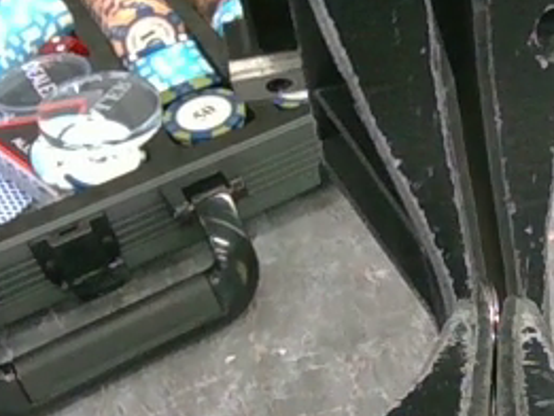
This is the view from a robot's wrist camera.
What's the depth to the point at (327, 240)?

That's 47.6 centimetres.

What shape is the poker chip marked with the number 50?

The chip is round and flat, like a disc.

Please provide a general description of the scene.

An open dark case with a carrying handle rests on a mottled surface and holds poker chips, playing cards and clear discs with lettering. The dark, worn fingers of a gripper extend down the right side of the view.

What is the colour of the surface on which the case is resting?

The surface is a mottled grey.

